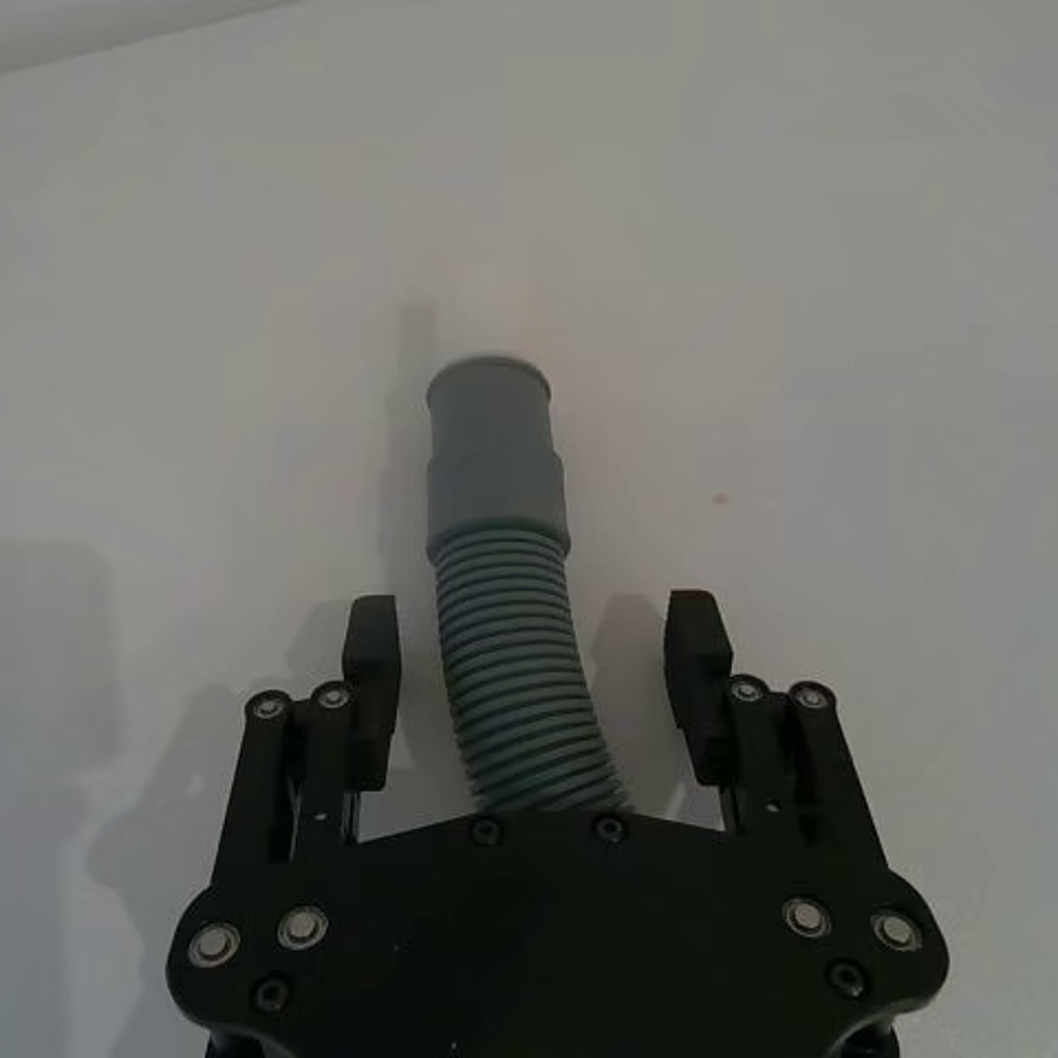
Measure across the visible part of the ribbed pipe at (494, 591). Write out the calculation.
Real size ≈ 2.5 cm
Edges: (438, 602), (568, 578)
Apparent size = √((568 − 438)² + (602 − 578)²) = 132 px
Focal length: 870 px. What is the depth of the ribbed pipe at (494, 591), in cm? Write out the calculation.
Distance from the camera = focal length × real size / apparent size = 870 × 2.5 / 132 = 16.5 cm
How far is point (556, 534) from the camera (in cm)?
17.1
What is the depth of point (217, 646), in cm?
20.0
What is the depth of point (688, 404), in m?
0.215
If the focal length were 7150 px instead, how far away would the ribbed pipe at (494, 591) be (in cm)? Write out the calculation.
Distance from the camera = focal length × real size / apparent size = 7150 × 2.5 / 132 = 135.4 cm
